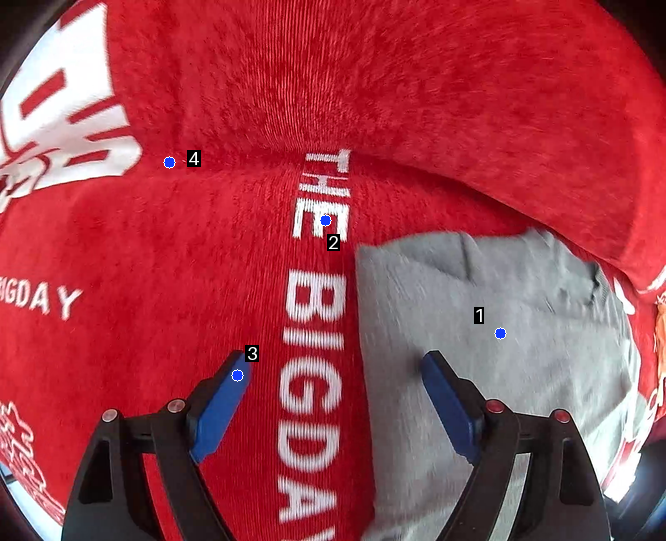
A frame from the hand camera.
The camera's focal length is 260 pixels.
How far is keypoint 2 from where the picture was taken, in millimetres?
166 mm.
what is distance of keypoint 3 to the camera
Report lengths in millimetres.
102 mm.
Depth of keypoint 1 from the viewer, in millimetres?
138 mm.
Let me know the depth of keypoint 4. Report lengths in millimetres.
171 mm.
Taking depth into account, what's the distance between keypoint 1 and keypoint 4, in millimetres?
288 mm.
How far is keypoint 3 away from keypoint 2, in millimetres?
111 mm.
